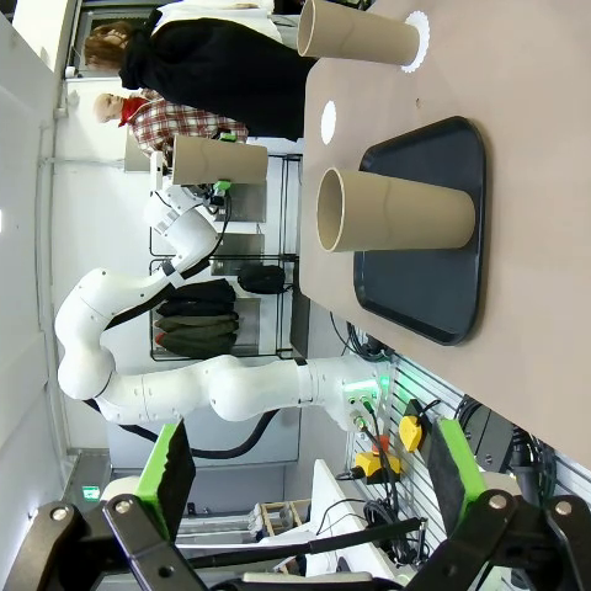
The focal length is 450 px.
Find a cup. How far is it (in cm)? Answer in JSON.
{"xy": [366, 209], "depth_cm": 40.6}
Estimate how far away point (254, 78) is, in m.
1.698
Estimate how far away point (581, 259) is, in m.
0.313
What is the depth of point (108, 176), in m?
4.003
